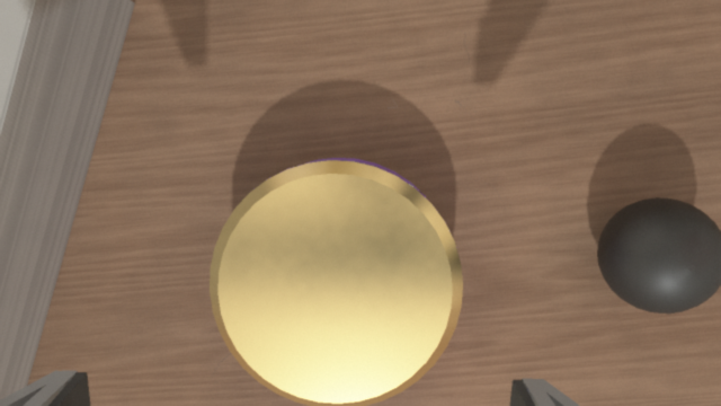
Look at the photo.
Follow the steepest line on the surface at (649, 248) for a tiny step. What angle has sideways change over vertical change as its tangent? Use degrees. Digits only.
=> 52
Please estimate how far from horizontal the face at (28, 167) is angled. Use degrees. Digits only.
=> 90
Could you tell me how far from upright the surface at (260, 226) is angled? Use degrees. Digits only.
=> 90
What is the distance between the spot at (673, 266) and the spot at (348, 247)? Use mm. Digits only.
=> 102
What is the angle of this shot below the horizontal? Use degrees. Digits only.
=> 83
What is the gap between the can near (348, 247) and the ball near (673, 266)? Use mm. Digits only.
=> 50
